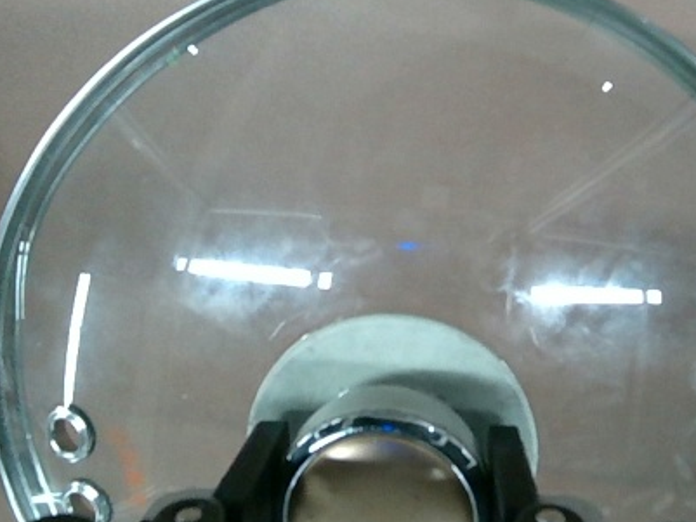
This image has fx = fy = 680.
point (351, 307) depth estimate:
0.249 m
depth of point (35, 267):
0.201 m
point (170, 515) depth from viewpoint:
0.122 m
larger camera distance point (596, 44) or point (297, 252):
point (297, 252)
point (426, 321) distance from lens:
0.155 m
